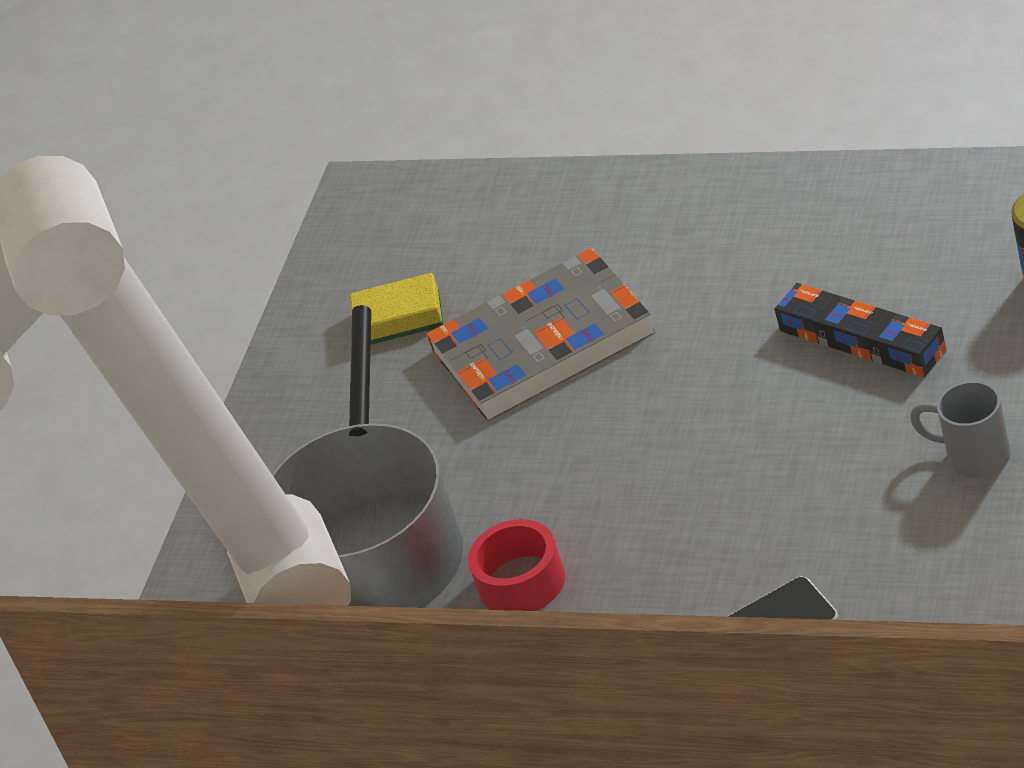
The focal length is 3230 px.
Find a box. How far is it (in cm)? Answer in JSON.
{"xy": [861, 329], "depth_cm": 358.0}
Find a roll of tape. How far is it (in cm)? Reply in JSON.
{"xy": [511, 547], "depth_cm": 349.5}
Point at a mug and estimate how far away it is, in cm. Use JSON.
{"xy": [969, 428], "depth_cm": 337.6}
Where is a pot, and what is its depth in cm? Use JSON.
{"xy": [378, 498], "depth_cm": 362.0}
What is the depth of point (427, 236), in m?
3.943
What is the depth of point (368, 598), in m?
3.453
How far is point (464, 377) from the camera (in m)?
3.694
